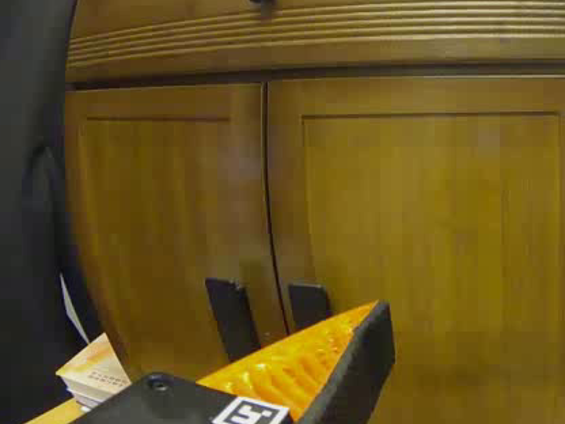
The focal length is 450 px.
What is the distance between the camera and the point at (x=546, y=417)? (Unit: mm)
339mm
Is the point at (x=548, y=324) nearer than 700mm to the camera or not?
yes
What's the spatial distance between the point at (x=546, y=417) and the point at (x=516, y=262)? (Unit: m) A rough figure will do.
0.21m
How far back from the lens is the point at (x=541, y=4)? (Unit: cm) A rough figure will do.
25cm
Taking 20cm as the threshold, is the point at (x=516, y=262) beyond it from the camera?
yes
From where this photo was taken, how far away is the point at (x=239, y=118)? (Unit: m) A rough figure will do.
0.39m
